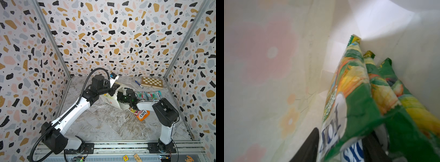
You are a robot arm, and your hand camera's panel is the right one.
(1) The green-yellow snack at (353, 91), left or right of the fingertips, and how much?
Solution: Right: 0.9 cm.
